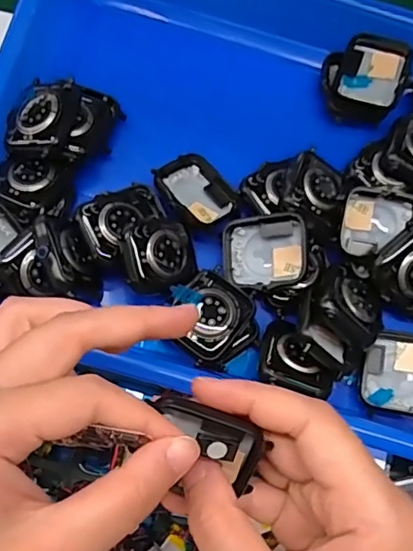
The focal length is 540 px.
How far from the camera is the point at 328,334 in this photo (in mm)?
280

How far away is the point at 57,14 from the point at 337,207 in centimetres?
18.5

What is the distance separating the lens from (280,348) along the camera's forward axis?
0.269 meters

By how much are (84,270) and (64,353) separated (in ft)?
0.306

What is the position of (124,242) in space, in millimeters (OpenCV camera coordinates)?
(-40, -15, 262)

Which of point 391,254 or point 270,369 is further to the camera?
point 391,254

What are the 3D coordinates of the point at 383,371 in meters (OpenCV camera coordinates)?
(0.090, 0.051, 0.289)

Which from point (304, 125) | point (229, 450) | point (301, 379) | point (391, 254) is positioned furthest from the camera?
point (304, 125)

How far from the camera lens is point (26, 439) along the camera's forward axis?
0.149 m

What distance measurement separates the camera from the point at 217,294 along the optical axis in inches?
10.56

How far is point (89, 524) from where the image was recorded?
0.503ft

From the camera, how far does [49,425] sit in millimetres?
153

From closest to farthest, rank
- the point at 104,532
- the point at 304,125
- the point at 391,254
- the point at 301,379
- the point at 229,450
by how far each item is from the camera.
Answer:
the point at 104,532 → the point at 229,450 → the point at 301,379 → the point at 391,254 → the point at 304,125

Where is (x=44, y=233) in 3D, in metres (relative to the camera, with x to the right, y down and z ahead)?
(-0.077, -0.019, 0.254)

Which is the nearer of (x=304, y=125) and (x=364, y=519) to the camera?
(x=364, y=519)

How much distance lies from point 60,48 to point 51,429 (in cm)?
23.6

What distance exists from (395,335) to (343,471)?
0.140m

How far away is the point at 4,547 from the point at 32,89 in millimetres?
236

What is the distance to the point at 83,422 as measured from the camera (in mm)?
161

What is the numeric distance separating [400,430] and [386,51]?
0.698ft

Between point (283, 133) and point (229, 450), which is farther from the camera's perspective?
point (283, 133)

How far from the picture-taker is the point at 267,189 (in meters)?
0.301

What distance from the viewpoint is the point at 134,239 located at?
0.859 feet
